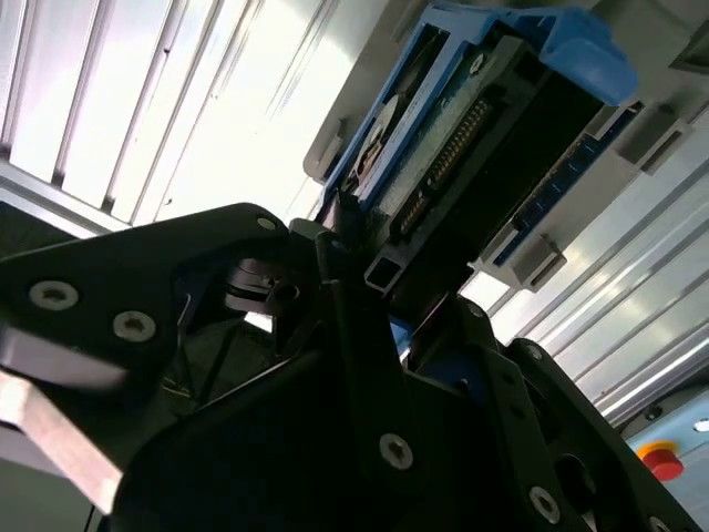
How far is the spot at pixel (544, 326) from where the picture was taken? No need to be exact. 0.39 m
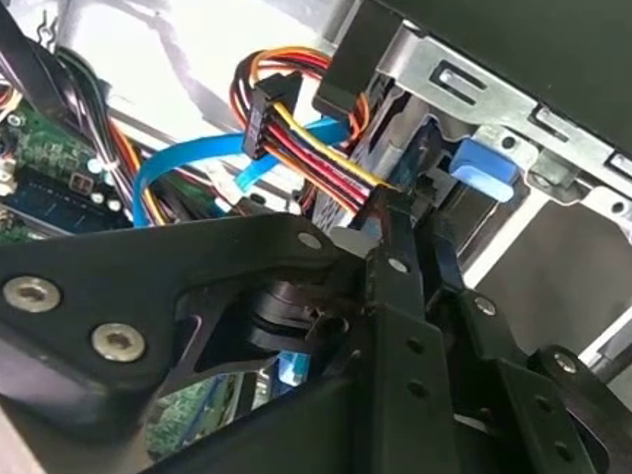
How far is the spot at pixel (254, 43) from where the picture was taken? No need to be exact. 0.29 m
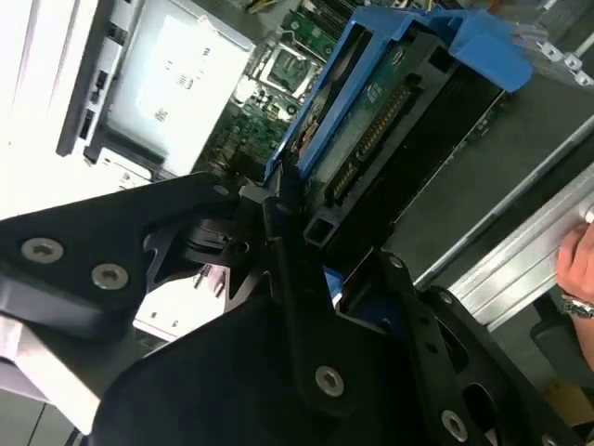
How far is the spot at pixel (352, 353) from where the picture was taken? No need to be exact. 0.08 m
